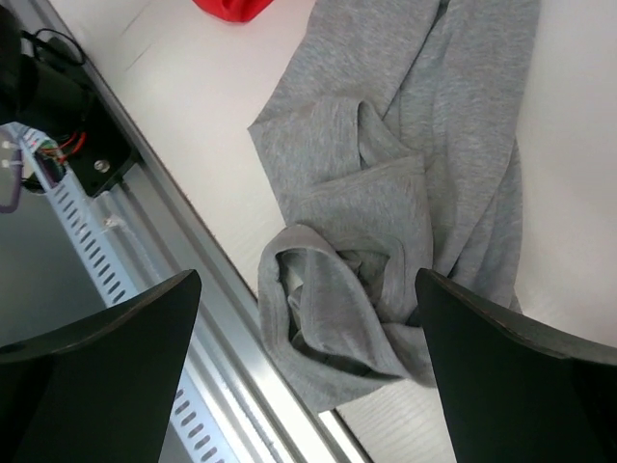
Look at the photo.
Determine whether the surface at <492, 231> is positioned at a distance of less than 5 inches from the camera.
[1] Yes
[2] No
2

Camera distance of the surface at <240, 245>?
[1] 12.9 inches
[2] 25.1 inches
1

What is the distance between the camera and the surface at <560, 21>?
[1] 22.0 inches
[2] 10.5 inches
2

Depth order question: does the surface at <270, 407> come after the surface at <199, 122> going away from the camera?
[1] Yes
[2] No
2

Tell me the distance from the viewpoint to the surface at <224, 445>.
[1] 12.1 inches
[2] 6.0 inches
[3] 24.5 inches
1

